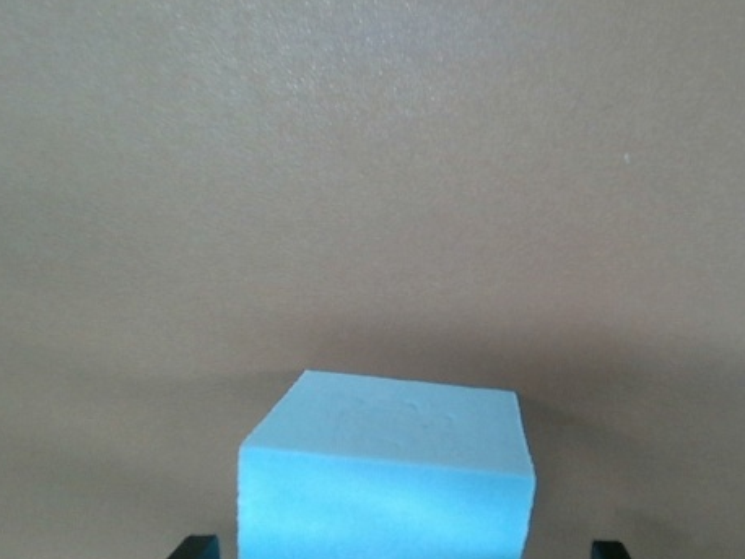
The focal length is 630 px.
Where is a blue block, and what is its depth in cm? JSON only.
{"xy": [386, 488], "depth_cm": 12.4}
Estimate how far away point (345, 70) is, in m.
0.17
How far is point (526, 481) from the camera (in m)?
0.12
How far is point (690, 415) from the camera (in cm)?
18.2
